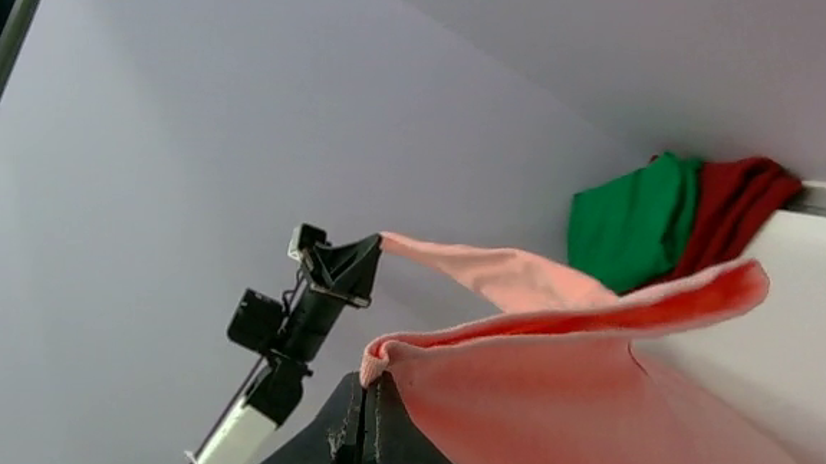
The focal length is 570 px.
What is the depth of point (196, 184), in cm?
85.6
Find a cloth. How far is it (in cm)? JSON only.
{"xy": [632, 223], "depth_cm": 79.5}
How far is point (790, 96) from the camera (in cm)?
51.6
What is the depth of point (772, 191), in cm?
65.8
